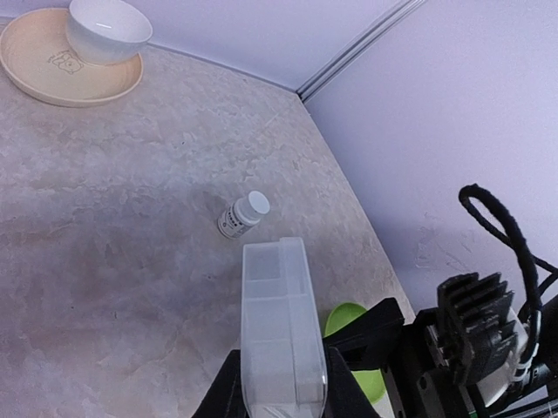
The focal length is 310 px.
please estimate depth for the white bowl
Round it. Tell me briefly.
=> 0.27 m or so.
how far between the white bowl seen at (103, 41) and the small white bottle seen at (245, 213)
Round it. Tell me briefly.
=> I'd say 0.26 m.
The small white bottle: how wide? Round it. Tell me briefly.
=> 0.03 m
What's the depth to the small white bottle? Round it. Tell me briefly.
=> Approximately 0.32 m.
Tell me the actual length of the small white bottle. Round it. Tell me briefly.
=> About 0.06 m.
